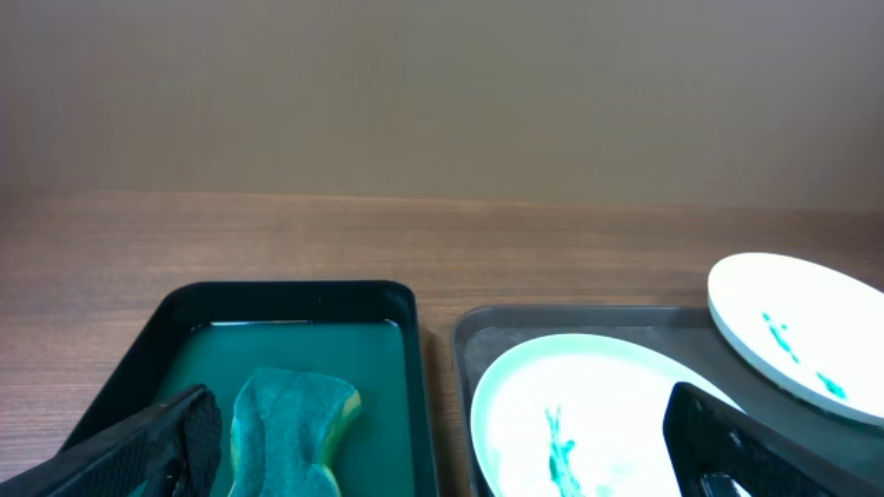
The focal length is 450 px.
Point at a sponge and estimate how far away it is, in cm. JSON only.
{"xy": [296, 407], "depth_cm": 26.2}
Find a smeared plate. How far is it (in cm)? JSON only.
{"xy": [575, 388], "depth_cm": 32.7}
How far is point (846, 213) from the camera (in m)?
0.690
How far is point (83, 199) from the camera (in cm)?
55.0
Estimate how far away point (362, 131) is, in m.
0.569
